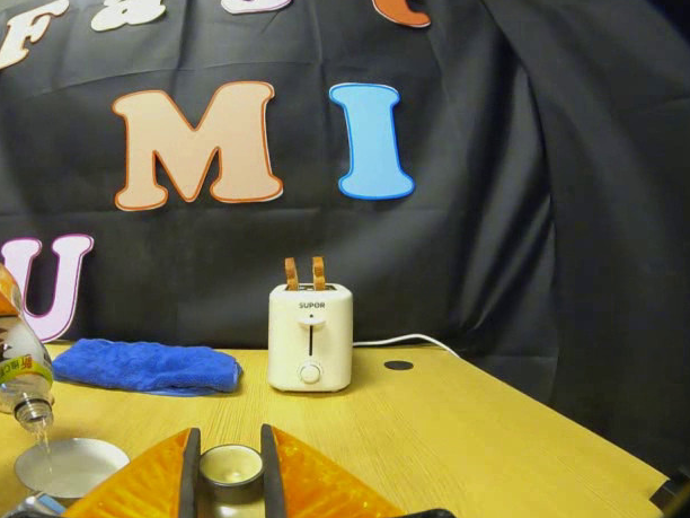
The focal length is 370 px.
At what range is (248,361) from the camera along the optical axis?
691mm

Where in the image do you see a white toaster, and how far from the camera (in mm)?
[310,340], 508 mm

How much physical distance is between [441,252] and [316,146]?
38.4cm

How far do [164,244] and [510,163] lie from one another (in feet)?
2.798

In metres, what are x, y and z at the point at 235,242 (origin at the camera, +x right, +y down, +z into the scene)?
(-0.247, -0.045, 0.785)

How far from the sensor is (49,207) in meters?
0.711

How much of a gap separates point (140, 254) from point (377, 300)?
0.567 metres

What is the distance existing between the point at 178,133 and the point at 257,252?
0.381 metres

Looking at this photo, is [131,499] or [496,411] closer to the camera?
[131,499]

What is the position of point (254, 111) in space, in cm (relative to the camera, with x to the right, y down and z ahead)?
(-19.3, -40.3, 77.6)

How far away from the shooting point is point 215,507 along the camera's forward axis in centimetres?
9.0

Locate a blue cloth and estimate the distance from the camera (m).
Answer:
(146, 363), 0.516 m

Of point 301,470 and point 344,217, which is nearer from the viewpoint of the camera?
point 301,470

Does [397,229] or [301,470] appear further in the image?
[397,229]

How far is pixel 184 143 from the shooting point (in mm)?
751

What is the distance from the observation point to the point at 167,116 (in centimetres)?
74.2

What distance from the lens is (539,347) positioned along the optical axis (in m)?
0.764

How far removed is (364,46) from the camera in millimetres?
808

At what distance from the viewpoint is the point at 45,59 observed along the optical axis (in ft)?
2.314
